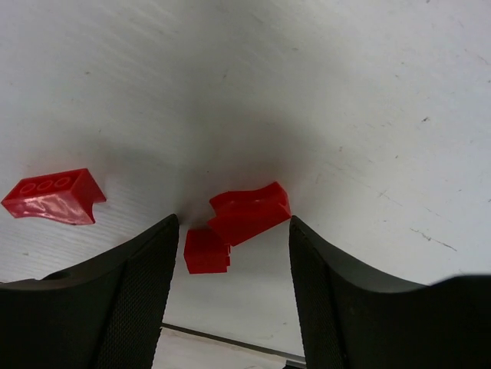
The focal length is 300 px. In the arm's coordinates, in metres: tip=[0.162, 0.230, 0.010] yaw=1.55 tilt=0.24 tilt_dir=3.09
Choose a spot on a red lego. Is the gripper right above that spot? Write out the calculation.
Red lego: pixel (64, 197)
Where the gripper would land: (233, 222)
Error right in the image ≈ -0.068 m
Error up in the image ≈ 0.027 m
Image right, in the arm's axes = (cos(yaw), sin(yaw)) = (cos(1.55), sin(1.55)) = (0.021, 1.000)
Image up, in the arm's axes = (-sin(yaw), cos(yaw)) = (-1.000, 0.021)
Move = error right × image right + error up × image up = -0.068 × (0.021, 1.000) + 0.027 × (-1.000, 0.021) = (-0.028, -0.067) m
New position = tip + move = (0.162, 0.230) + (-0.028, -0.067) = (0.134, 0.163) m
Length of the move = √((-0.028)² + (-0.067)²) = 0.073 m
Lined up (within 0.02 m)? 0.073 ≥ 0.02, so no
